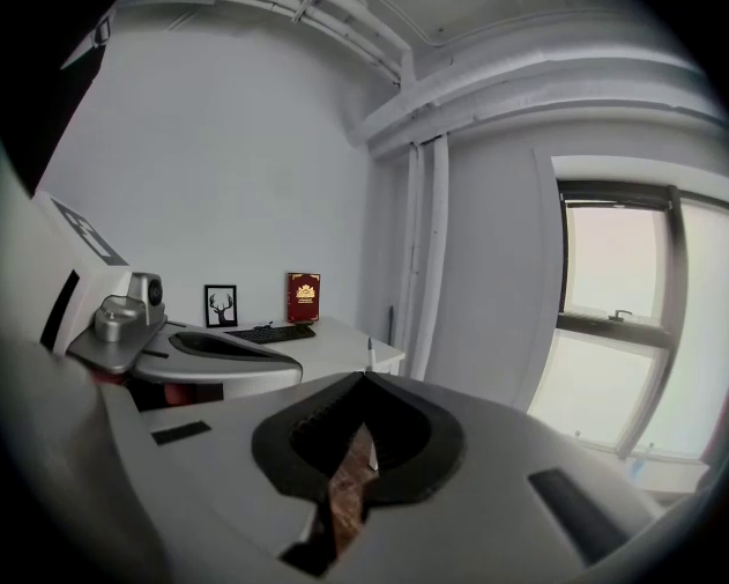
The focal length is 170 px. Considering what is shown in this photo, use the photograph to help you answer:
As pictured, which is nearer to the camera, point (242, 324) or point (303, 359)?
point (303, 359)

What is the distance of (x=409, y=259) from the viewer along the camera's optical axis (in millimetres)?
1038

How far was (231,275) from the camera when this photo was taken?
2.400 ft

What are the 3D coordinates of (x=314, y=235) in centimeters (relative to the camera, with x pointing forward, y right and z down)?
(97.4, -29.2, -33.1)

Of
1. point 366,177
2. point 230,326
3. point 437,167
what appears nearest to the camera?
point 230,326

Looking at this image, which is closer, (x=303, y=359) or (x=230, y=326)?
(x=303, y=359)

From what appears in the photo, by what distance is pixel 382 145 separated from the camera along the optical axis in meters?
1.012

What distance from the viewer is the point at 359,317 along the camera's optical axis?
4.153 feet

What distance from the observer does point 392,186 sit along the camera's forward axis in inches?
51.40

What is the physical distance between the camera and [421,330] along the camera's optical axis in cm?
97.2

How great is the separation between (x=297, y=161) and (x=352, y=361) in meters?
1.070

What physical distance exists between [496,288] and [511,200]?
504mm

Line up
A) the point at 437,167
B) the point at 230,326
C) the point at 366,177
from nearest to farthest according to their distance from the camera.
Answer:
the point at 230,326, the point at 437,167, the point at 366,177

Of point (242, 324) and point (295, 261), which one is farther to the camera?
point (295, 261)

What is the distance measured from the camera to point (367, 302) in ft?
4.249

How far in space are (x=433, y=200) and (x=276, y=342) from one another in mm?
1075

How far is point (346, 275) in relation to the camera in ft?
3.759

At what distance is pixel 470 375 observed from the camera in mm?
925

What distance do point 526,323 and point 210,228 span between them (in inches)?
63.88

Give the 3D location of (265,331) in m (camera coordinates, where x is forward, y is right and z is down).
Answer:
(0.709, -0.441, 0.175)

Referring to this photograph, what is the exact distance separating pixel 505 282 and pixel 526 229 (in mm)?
308

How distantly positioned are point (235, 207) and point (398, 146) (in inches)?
42.78

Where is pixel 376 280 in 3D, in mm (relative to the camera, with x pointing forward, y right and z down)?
(1318, 88, -88)
